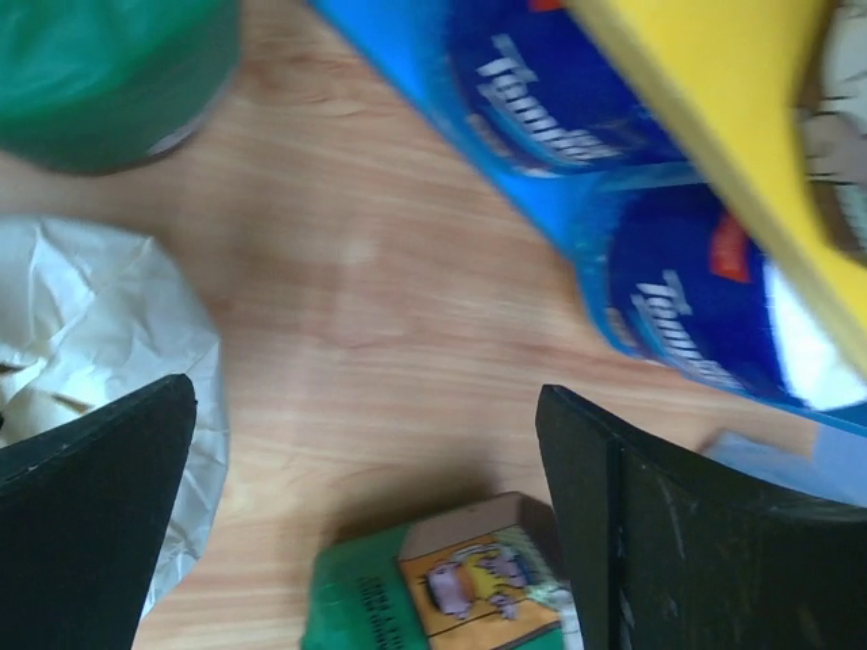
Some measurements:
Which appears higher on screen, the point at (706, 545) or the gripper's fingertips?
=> The gripper's fingertips.
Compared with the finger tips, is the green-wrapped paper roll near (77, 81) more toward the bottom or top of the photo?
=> Top.
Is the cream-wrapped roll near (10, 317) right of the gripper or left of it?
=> Left.
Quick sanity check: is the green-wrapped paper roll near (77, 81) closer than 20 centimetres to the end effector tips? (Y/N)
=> Y.
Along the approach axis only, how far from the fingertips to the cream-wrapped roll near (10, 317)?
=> Around 4.7 centimetres.
